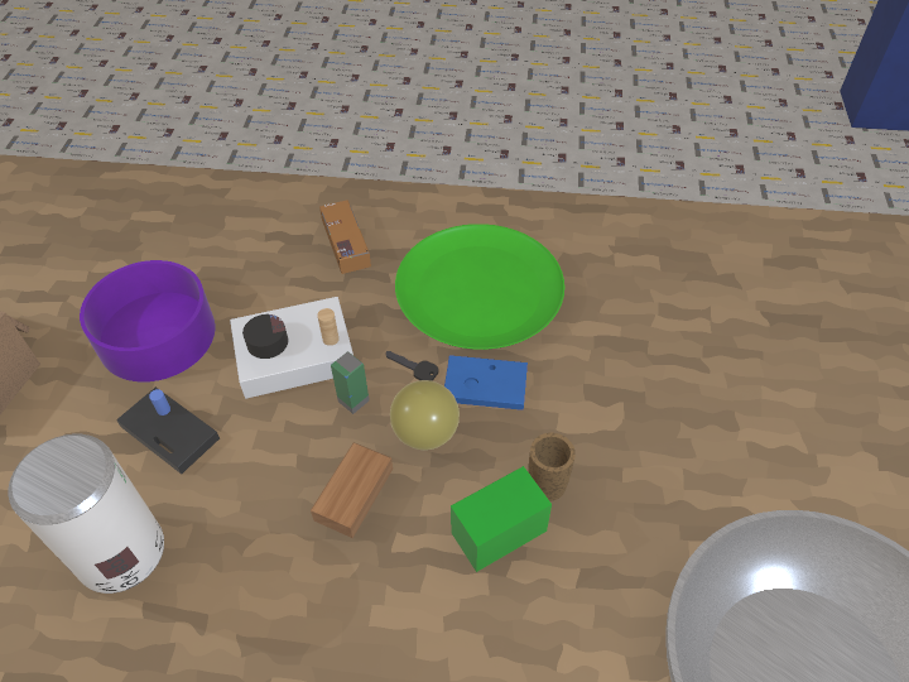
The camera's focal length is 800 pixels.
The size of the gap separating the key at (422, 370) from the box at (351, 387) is 1.7 inches.
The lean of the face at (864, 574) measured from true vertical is 42°.
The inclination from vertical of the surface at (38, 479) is 90°.
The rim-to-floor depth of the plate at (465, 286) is 0.4 inches.
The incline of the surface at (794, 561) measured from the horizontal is 40°.
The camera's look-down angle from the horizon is 51°.
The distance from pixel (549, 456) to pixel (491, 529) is 3.6 inches.
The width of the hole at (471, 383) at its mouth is 0.5 inches.
